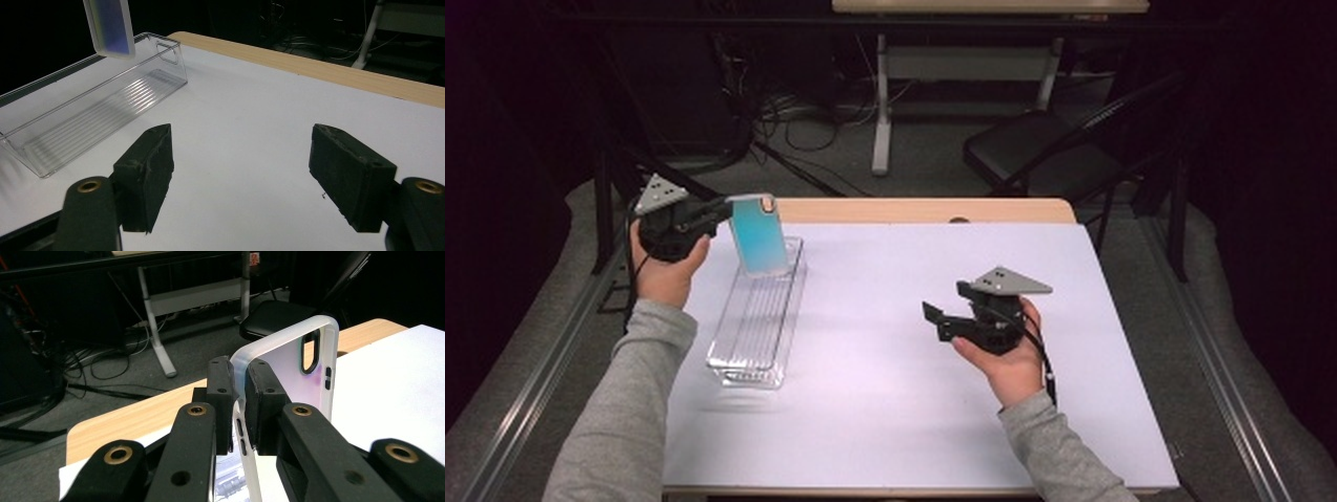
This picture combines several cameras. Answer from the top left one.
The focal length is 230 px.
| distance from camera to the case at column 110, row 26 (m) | 0.30 |
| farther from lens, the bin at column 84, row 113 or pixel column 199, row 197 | bin at column 84, row 113 |
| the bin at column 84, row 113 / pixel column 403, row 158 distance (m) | 0.43 |
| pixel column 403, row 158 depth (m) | 0.24 |
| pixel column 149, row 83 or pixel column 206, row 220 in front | pixel column 206, row 220 |
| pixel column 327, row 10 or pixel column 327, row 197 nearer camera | pixel column 327, row 197 |
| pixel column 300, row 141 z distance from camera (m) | 0.27 |
